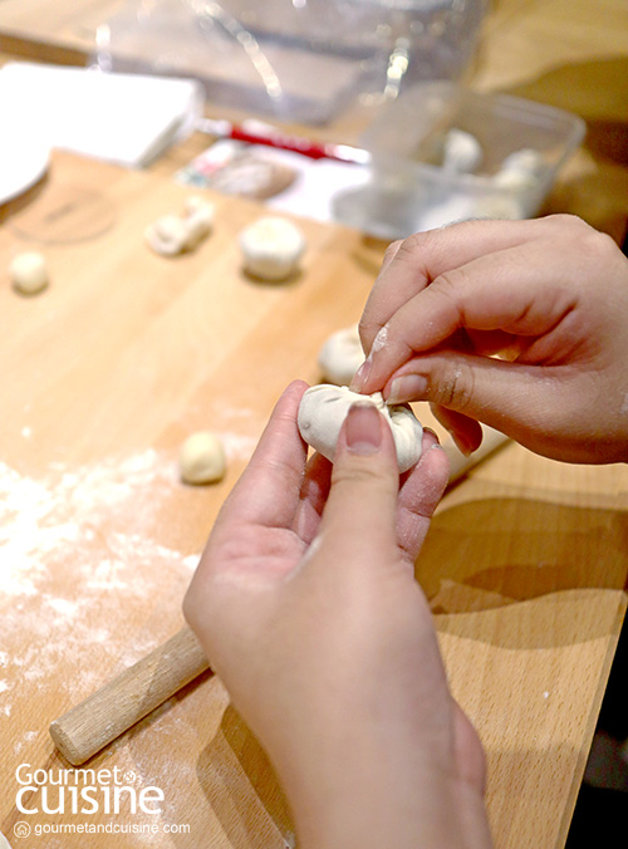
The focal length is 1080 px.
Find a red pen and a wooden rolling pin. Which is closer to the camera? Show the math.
Red pen: at (283, 140), depth ≈ 81.1 cm
Wooden rolling pin: at (175, 666), depth ≈ 45.8 cm
Depths: 45.8 < 81.1
Closer: wooden rolling pin
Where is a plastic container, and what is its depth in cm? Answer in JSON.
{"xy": [441, 185], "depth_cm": 69.6}
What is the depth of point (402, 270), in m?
0.465
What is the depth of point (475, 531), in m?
0.537
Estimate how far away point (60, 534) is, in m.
0.531
